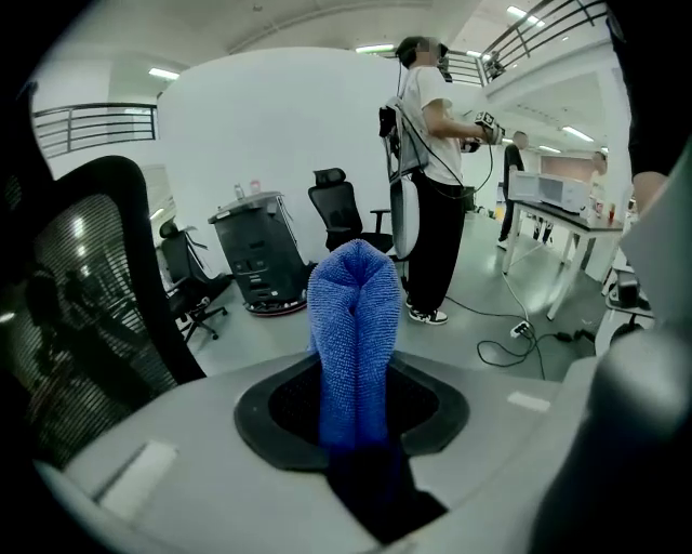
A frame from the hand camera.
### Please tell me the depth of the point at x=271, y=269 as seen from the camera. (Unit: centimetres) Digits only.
126.4

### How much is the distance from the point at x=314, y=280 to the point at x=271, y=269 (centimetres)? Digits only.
131.7

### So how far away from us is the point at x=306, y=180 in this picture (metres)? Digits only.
1.527

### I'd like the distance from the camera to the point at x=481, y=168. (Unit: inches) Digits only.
104.6

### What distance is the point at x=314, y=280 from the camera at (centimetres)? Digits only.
9.7

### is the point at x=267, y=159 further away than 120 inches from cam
No

